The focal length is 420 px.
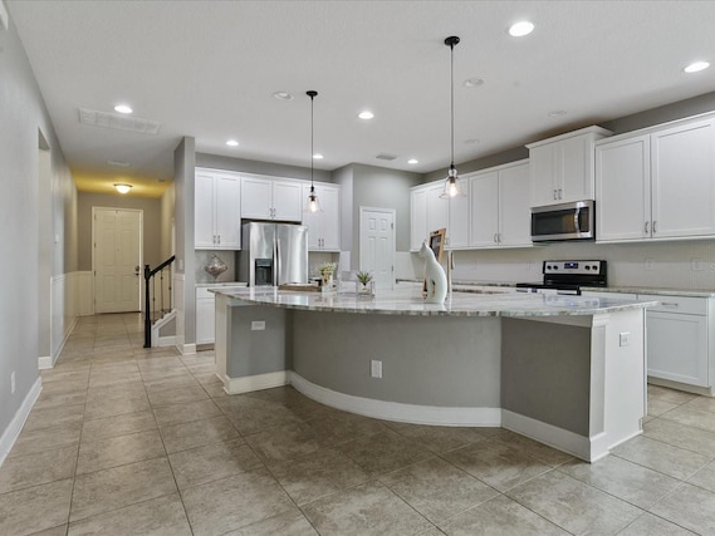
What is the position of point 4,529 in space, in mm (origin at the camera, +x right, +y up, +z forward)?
(-1471, -1089, 1752)

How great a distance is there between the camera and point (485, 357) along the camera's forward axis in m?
2.78

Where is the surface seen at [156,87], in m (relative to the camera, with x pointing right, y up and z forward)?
(-1.74, 1.57, 3.65)

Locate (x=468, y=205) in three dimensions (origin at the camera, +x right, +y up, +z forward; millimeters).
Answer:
(1590, 902, 6065)

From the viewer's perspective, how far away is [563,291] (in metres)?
4.65

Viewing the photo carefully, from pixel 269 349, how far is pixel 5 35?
2757 millimetres

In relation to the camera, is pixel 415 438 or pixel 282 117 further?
pixel 282 117

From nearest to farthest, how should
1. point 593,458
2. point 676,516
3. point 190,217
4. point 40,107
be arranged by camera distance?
point 676,516 → point 593,458 → point 40,107 → point 190,217

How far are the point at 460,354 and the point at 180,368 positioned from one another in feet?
10.2

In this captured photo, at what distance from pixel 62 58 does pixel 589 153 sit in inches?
190

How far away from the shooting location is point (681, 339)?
3.61 metres

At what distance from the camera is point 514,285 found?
556 centimetres

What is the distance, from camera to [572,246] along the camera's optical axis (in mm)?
5030

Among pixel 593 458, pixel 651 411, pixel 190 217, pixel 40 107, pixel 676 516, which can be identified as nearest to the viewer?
pixel 676 516

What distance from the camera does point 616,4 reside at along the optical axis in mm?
2503

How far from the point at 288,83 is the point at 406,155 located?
275 cm

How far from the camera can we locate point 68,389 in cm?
369

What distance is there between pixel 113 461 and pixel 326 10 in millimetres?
2905

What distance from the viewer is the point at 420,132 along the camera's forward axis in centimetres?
497

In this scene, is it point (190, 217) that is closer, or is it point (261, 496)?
point (261, 496)

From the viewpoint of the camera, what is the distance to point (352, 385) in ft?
10.0

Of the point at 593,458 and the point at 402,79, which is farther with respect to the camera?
the point at 402,79

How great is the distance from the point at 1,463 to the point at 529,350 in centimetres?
308
